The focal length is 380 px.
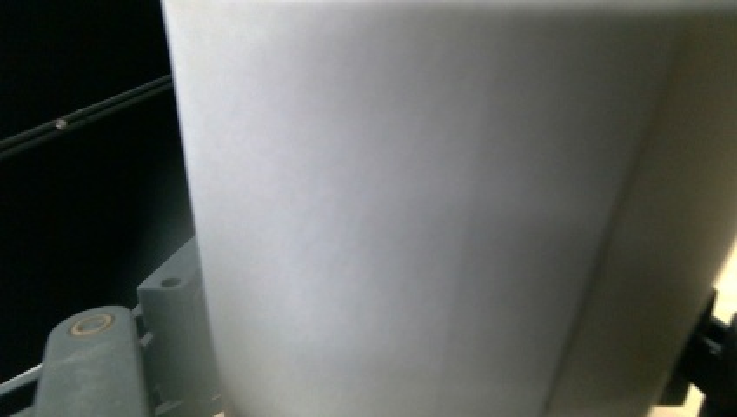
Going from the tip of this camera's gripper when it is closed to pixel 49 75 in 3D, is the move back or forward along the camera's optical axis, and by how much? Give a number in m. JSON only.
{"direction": "forward", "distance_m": 0.809}

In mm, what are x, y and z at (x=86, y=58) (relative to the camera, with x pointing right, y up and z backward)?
(-727, 387, -967)

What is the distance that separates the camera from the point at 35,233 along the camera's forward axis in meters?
0.938

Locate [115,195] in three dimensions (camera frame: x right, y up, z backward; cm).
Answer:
(-70.1, 3.5, -104.3)

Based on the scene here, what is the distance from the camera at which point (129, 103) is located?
1.044 meters

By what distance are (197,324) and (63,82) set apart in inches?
46.65

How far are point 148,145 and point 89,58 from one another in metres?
0.252

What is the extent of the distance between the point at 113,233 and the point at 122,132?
0.282 m

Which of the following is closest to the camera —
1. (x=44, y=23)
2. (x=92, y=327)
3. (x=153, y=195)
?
(x=92, y=327)

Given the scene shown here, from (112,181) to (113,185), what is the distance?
1.0 cm

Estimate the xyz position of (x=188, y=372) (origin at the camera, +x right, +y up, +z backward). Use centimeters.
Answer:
(-3.6, -3.3, -7.5)

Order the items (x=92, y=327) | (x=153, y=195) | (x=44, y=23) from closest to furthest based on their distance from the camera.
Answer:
(x=92, y=327)
(x=44, y=23)
(x=153, y=195)

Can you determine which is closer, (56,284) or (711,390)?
(711,390)

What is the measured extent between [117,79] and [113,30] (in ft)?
0.412

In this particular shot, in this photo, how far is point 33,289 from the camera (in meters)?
0.951

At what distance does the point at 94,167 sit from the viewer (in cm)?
100.4

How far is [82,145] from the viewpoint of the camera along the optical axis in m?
0.981

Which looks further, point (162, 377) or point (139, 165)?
point (139, 165)

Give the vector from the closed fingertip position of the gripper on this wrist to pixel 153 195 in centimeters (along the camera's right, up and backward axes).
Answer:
(-64.0, 4.4, -99.7)

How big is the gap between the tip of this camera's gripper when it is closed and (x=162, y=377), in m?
0.068

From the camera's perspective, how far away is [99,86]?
0.993 m

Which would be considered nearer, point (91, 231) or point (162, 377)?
point (162, 377)

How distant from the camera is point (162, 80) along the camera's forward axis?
43.21 inches

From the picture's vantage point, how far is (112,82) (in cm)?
101.2

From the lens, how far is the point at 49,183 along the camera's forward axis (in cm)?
94.5

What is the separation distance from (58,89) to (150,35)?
10.99 inches

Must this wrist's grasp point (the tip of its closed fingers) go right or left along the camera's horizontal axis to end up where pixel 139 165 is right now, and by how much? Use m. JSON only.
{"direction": "left", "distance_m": 0.662}
